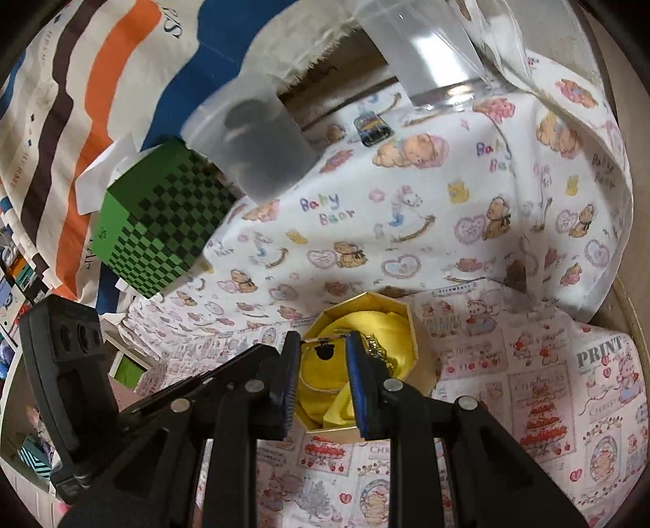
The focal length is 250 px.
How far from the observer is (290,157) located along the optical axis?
0.189m

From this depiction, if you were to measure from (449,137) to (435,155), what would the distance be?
0.016m

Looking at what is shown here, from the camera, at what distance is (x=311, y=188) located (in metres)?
0.175

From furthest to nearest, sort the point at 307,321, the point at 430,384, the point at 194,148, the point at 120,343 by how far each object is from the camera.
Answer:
the point at 120,343 → the point at 307,321 → the point at 194,148 → the point at 430,384

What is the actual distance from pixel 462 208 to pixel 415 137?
0.059 m

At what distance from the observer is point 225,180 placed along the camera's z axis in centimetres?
30.2

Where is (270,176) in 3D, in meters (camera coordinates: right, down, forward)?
(-0.044, -0.082, 0.193)

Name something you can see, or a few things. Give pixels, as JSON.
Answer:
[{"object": "gold chain", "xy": [376, 349]}, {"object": "small gold earring", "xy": [324, 352]}]

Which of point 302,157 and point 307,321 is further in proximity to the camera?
point 307,321

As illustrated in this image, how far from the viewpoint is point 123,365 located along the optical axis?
1.044m

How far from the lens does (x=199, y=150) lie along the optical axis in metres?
0.182

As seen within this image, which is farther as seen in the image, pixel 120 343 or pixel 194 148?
pixel 120 343

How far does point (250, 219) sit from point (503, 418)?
0.836ft

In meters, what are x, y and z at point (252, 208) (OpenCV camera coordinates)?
(-0.066, -0.062, 0.222)

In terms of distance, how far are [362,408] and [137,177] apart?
288 millimetres

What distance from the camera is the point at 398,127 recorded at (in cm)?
14.6

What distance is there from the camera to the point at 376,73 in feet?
0.599

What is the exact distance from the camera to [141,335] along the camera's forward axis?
1.823ft
